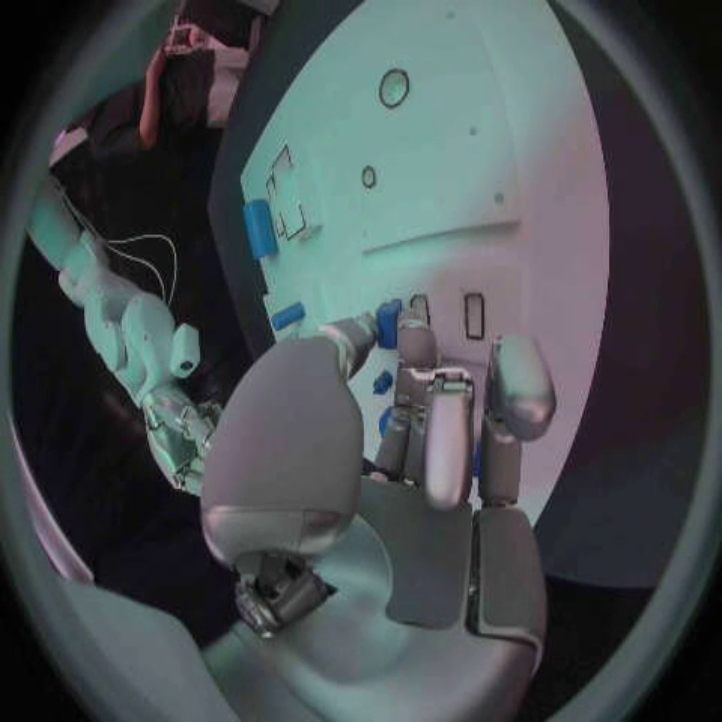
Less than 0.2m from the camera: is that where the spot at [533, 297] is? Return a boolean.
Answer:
True
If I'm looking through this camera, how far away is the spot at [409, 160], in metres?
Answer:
0.092
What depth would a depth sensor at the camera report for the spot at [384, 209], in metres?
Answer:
0.113
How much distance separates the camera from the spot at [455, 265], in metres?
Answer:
0.100
